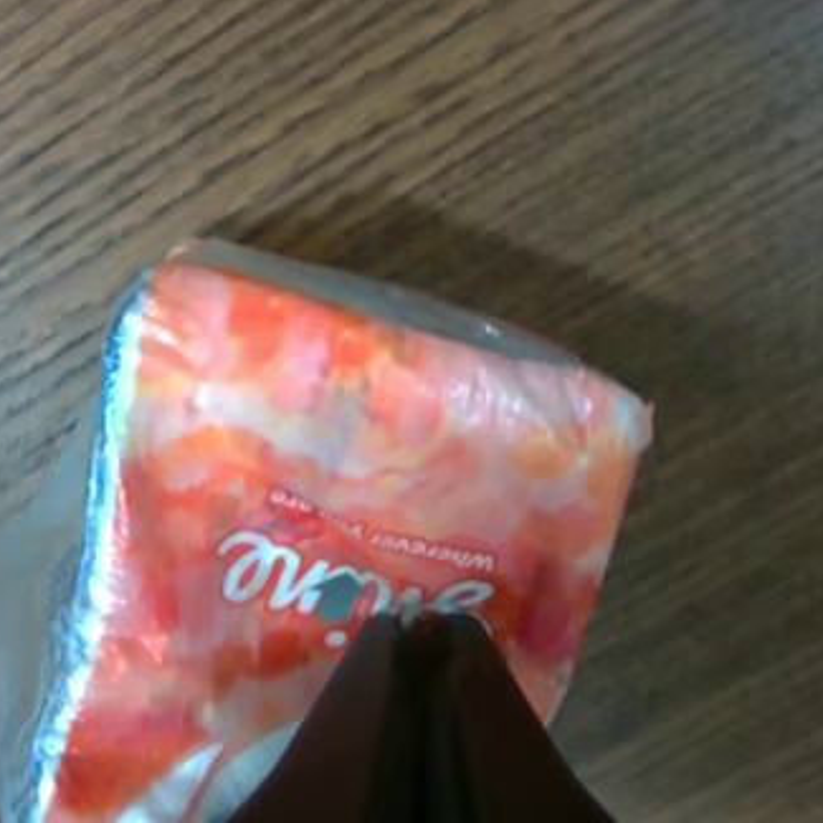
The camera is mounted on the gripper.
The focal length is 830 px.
To line the gripper up with the packet at x=350, y=457 in its own frame, it must move 2.8 centimetres up.
